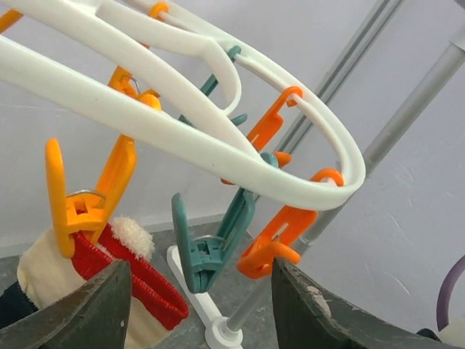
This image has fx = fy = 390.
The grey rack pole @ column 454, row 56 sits 0.346 metres from the gripper's fingertips.
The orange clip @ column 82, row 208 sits 0.052 metres from the gripper's fingertips.
